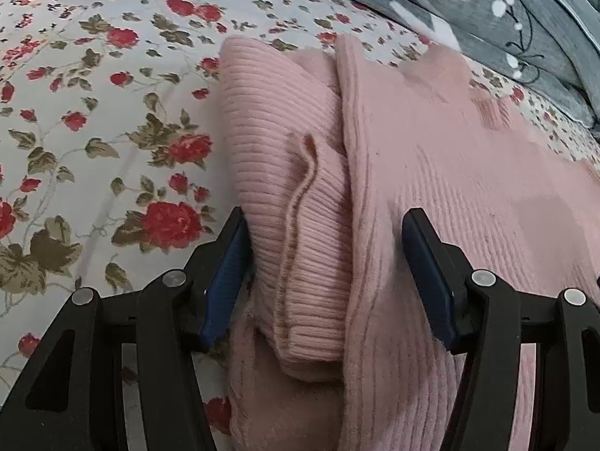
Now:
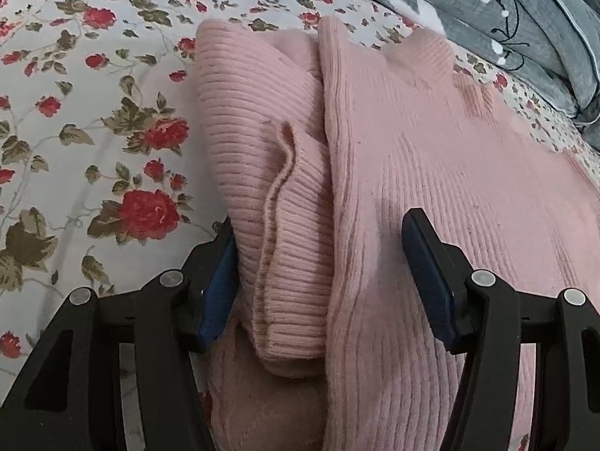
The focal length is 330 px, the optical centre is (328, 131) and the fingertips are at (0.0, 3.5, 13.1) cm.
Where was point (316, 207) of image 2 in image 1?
[337, 215]
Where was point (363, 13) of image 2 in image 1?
[379, 31]
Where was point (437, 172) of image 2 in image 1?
[453, 182]
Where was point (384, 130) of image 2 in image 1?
[400, 144]
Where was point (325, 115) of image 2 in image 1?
[344, 128]
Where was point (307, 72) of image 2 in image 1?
[327, 88]
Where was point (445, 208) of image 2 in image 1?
[462, 216]
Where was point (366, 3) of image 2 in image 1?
[382, 22]
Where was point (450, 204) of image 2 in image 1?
[466, 212]
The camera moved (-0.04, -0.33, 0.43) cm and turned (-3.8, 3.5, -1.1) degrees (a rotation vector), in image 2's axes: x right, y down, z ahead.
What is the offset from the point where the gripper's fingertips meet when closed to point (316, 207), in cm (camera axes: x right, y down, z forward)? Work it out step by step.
Match in image 1: (337, 215)
Lens distortion: too large to triangulate
Depth ≈ 10.7 cm
Right of the camera = (x - centre x) * depth / focal length = (316 - 328) * 10.7 / 330 = -0.4 cm
Down from the camera = (y - centre y) * depth / focal length = (207 - 131) * 10.7 / 330 = 2.5 cm
Offset = (right, down, depth) - fingertips = (-0.4, 2.5, 10.7) - (0.0, 3.5, 13.1) = (-0.4, -1.0, -2.4) cm
Between the fingers? maybe
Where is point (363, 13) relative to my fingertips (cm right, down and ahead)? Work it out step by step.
Match in image 1: (379, 31)
Lens distortion: small
Corrected for the turn = (379, 31) rotated by (3.8, -3.5, 1.1) degrees = (362, 8)
Parallax in y = 8 - 13 = -5 px, too small to triangulate
Depth ≈ 29.6 cm
Right of the camera ≈ 3.3 cm
Down from the camera ≈ -11.2 cm
Offset = (right, down, depth) - fingertips = (3.3, -11.2, 29.6) - (0.0, 3.5, 13.1) = (3.3, -14.7, 16.5) cm
Between the fingers? no
